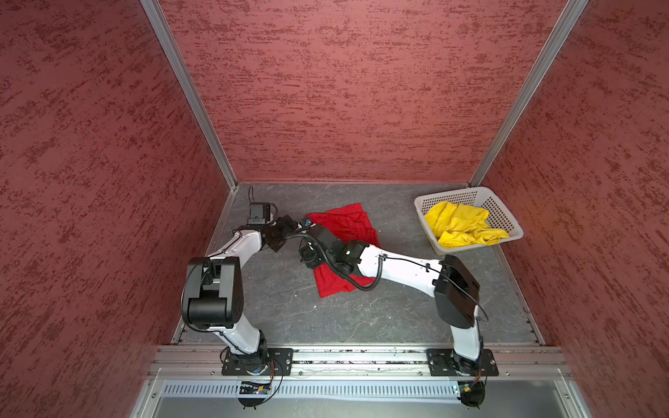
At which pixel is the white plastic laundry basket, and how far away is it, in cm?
(482, 198), 109.4 cm
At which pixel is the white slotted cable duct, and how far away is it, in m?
(174, 389), 0.712 m
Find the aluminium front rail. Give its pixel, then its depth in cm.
(537, 363), 76.9 cm
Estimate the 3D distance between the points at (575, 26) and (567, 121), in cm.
27.5
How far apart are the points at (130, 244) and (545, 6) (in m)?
1.338
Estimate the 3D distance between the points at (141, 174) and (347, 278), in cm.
63.8
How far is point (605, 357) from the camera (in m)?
0.648
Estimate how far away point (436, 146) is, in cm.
110.9
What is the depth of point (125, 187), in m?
0.653
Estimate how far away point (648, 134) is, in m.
0.562
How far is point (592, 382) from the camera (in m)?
0.682
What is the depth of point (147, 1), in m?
0.703
